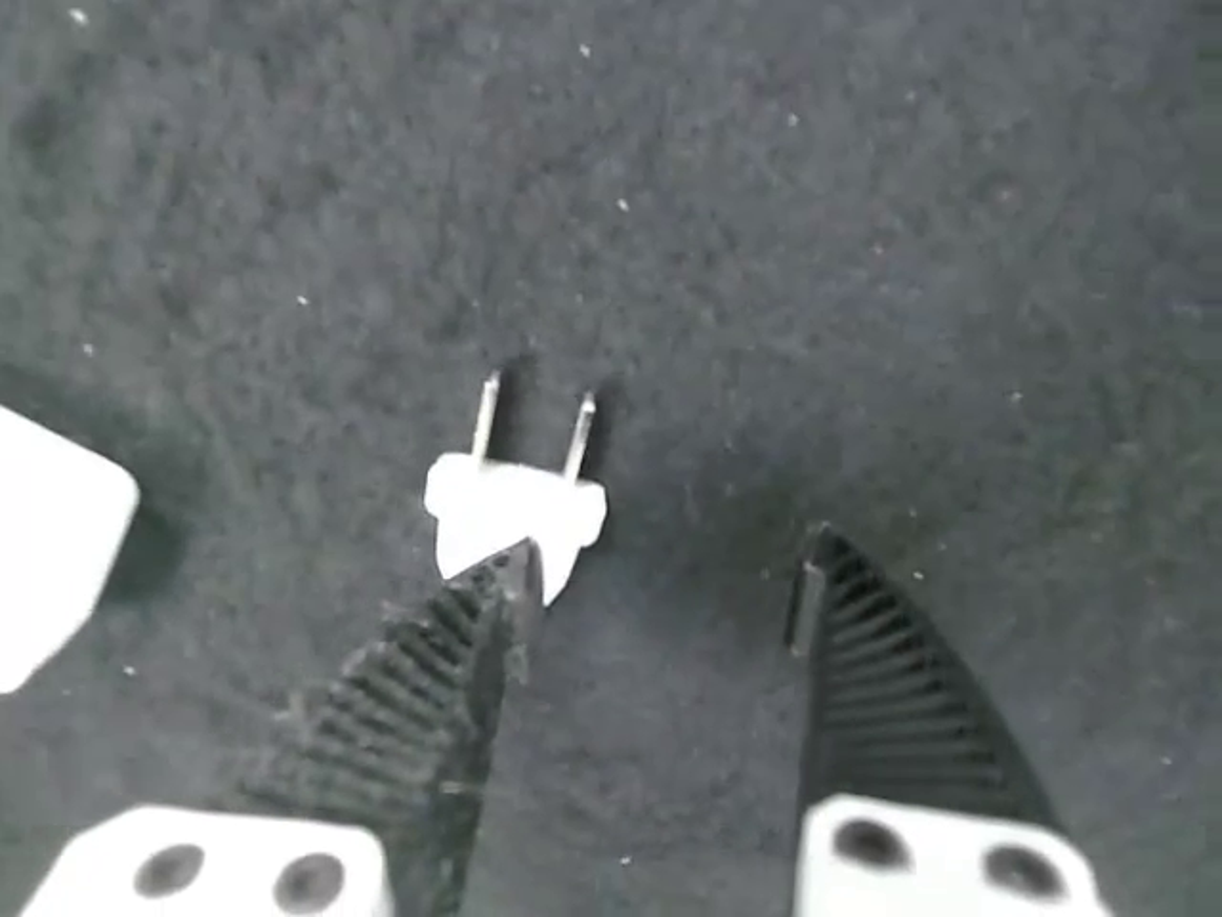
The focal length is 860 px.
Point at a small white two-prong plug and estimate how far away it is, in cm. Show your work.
Position in the image: (518, 505)
Opposite edges: (434, 463), (605, 510)
Span in the image = √((605 − 434)² + (510 − 463)²) = 177 px
Physical span ≈ 2.5 cm
Depth = focal length × physical span / span in the image = 860 × 2.5 / 177 = 12.1 cm
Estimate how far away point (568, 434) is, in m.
0.121
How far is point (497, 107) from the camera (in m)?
0.106
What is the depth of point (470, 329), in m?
0.116
